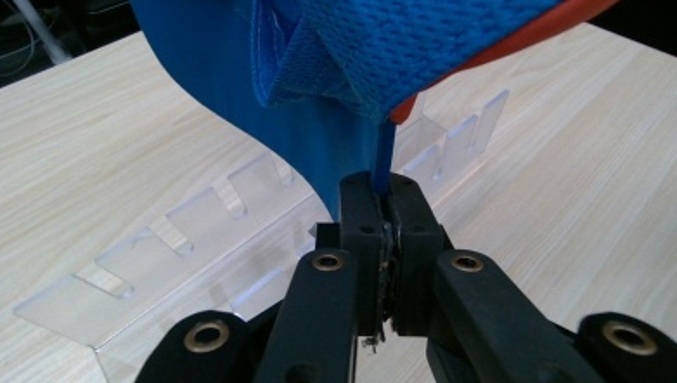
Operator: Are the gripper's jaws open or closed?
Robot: Closed on something blue
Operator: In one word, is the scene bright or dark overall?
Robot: Bright
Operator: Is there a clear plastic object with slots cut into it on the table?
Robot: Yes, a clear plastic piece with slots is lying on the table.
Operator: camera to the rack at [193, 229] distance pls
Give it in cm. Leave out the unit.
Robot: 21.9
